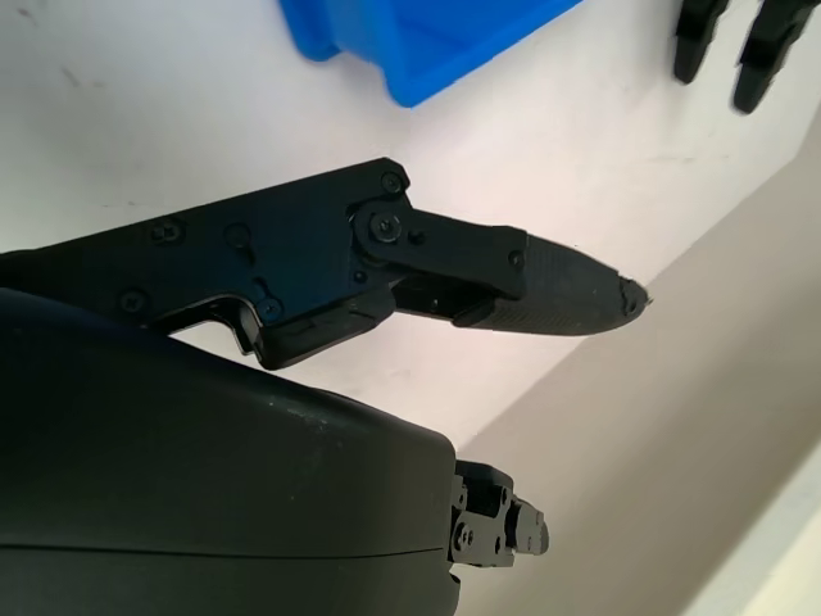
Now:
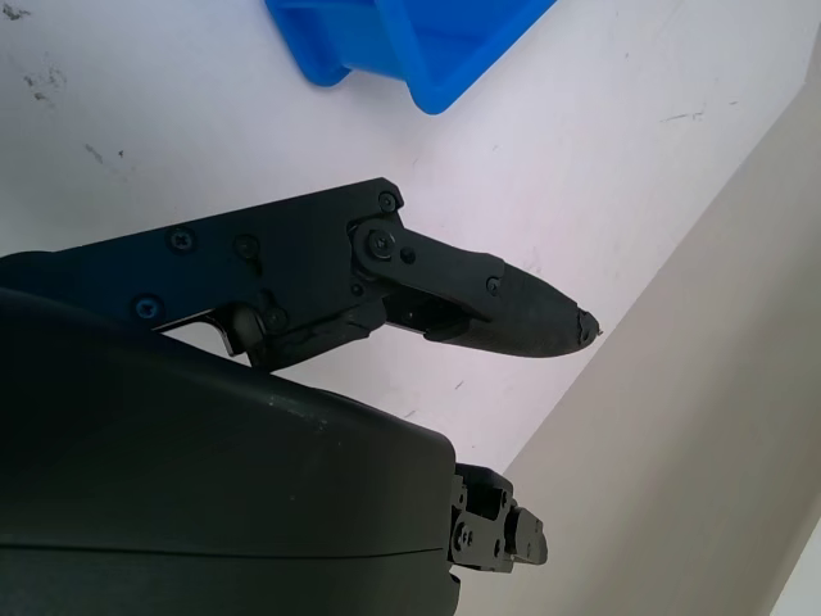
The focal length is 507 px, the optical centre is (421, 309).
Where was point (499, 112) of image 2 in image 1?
[490, 117]
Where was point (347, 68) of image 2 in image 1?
[337, 48]
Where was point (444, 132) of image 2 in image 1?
[432, 127]
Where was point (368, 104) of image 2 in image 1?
[359, 86]
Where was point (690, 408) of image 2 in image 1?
[636, 435]
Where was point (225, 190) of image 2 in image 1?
[204, 143]
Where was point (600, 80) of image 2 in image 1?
[598, 104]
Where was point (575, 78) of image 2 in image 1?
[572, 98]
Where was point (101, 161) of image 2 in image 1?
[85, 93]
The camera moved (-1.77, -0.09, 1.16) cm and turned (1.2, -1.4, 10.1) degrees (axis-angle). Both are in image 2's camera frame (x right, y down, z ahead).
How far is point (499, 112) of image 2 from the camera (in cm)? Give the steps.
In image 1: (490, 117)
Lens distortion: small
Without the rotation = (490, 117) rotated by (-1.2, 1.4, -10.1) degrees = (468, 118)
Disparity in x = 468 - 499 = -31 px
Pixels from centre = 468 - 421 = 47 px
Depth = (focal length * move right - pixels from centre * move ahead) / disparity = (507 * (-1.77) - 47 * 1.16) / (-31) = (-897.39 - 54.52) / (-31) = -951.91 / (-31) = 30.7 cm
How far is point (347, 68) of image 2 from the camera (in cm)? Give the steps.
In image 1: (337, 48)
Lens distortion: small
Without the rotation = (337, 48) rotated by (-1.2, 1.4, -10.1) degrees = (308, 80)
Disparity in x = 308 - 347 = -39 px
Pixels from centre = 308 - 421 = -113 px
Depth = (focal length * move right - pixels from centre * move ahead) / disparity = (507 * (-1.77) - (-113) * 1.16) / (-39) = (-897.39 - (-131.08)) / (-39) = -766.31 / (-39) = 19.6 cm
